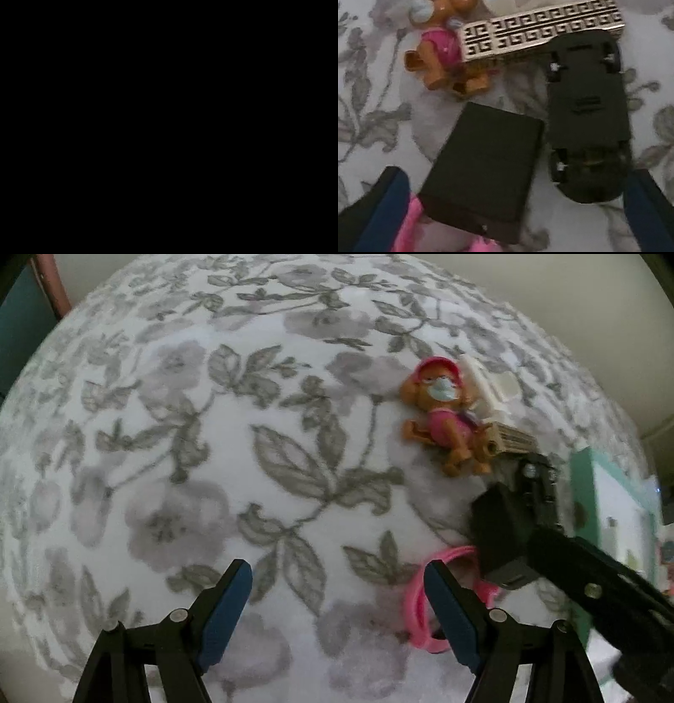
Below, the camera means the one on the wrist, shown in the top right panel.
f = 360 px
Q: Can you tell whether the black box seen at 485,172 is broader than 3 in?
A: no
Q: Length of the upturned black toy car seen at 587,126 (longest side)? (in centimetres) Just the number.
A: 7.5
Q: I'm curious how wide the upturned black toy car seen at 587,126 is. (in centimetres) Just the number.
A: 3.5
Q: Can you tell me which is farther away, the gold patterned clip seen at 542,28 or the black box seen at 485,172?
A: gold patterned clip
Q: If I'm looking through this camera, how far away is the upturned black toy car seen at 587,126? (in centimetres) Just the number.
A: 14.6
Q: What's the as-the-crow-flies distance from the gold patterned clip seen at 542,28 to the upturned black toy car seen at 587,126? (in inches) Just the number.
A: 2.0
